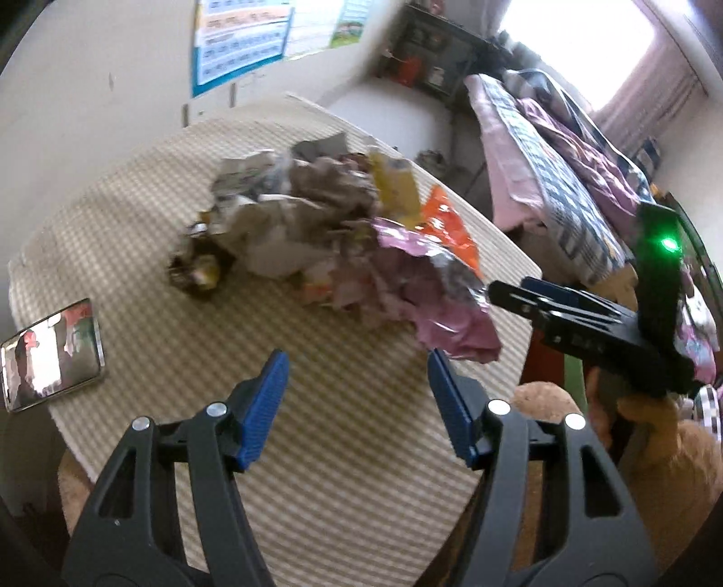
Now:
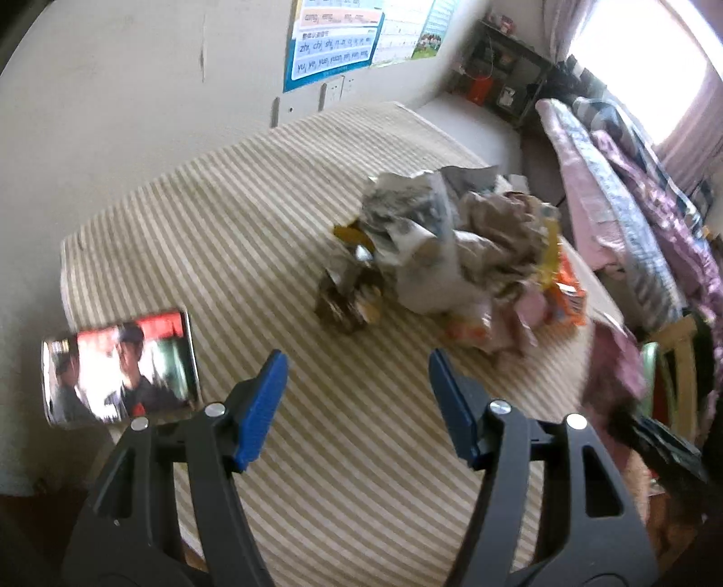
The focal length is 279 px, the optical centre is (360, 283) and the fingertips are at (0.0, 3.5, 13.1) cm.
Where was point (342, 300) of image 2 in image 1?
[185, 269]
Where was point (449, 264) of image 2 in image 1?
[277, 228]
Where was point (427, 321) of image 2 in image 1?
[284, 285]
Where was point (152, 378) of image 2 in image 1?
[72, 356]
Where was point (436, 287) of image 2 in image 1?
[274, 251]
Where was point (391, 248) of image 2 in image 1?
[222, 220]
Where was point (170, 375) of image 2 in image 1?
[84, 353]
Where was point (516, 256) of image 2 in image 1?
[341, 211]
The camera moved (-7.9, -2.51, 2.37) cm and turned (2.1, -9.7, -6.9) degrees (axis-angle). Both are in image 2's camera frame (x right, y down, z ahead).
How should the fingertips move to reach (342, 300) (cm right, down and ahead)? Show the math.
Match in image 1: (185, 269)
Lens distortion: too large to triangulate
Estimated depth: about 15.9 cm
Right of the camera = (x - centre x) * depth / focal length = (342 - 360) * 15.9 / 279 = -1.0 cm
Down from the camera = (y - centre y) * depth / focal length = (300 - 283) * 15.9 / 279 = 1.0 cm
From the fingertips = (right, down, depth) - fingertips = (-1.0, 1.0, 15.9) - (0.0, 3.5, 13.1) = (-1.0, -2.5, 2.8) cm
Between the fingers? no
